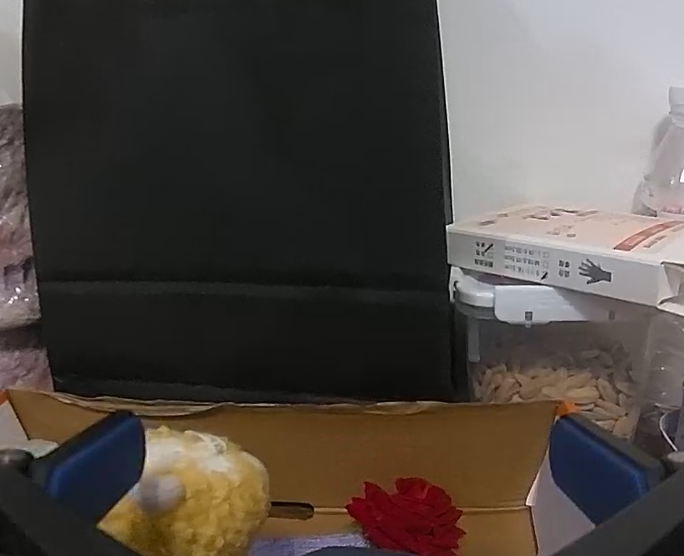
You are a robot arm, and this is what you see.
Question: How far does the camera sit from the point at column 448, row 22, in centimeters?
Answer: 37.5

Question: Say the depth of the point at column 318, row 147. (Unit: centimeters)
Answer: 29.8

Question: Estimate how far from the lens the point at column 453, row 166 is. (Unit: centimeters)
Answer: 40.2

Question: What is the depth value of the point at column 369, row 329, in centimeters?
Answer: 31.7

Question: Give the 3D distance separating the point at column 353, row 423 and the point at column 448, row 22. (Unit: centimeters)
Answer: 25.6

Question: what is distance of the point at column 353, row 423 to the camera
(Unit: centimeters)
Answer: 31.2

